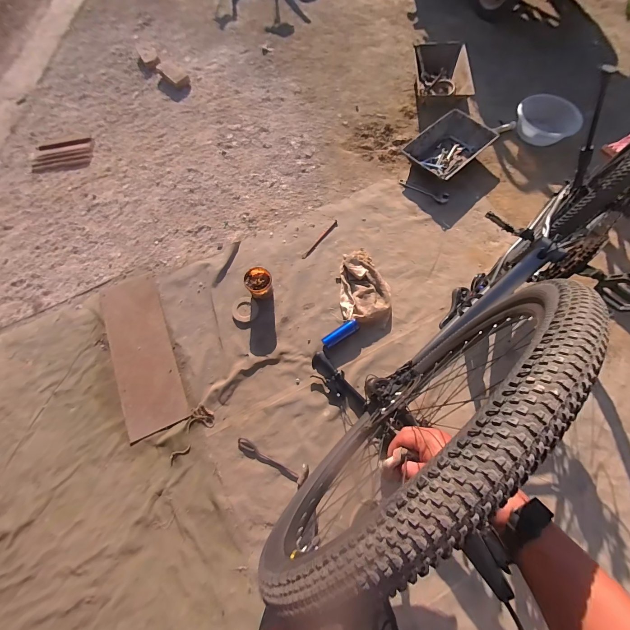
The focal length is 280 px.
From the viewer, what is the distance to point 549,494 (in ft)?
3.33

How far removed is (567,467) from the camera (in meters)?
1.03

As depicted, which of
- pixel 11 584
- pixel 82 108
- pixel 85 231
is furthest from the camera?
pixel 82 108

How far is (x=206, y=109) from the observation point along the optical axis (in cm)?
172.9

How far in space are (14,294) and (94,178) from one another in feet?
2.37

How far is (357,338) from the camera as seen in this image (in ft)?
4.10

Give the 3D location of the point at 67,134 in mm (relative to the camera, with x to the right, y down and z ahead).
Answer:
(-1471, -1076, 1649)

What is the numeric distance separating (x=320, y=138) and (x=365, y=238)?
2.400 ft

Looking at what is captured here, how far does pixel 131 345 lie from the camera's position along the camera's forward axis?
123.7cm

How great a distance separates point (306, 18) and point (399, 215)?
170.1cm

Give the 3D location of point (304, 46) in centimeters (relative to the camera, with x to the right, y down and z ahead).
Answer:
(-7.2, -181.3, 186.9)

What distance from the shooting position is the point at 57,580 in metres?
0.96

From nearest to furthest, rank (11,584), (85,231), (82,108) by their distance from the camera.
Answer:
(11,584)
(85,231)
(82,108)

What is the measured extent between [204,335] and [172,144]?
3.870 feet

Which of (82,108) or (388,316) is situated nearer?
(388,316)

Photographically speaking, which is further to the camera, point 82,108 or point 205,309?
point 82,108

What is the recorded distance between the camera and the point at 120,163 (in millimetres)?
1536

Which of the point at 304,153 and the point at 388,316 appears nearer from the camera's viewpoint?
the point at 388,316

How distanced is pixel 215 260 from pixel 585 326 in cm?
138.7

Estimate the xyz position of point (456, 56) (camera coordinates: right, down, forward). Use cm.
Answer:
(89.3, -163.6, 175.4)

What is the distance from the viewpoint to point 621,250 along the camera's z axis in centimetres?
139.2

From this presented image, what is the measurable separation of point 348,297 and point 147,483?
3.695 ft

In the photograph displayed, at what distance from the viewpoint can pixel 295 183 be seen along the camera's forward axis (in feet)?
5.14
